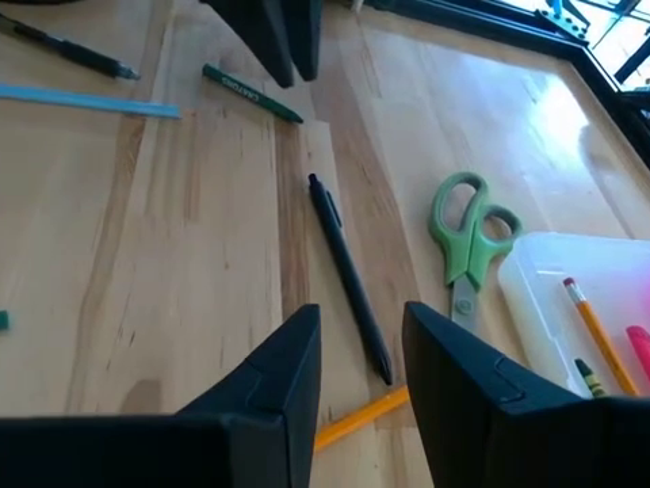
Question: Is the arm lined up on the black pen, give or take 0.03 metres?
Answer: no

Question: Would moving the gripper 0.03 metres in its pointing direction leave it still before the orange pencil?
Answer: yes

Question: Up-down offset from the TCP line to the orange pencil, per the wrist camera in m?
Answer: 0.096 metres down in the wrist view.

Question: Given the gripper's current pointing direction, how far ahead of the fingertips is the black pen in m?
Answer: 0.140 metres ahead.

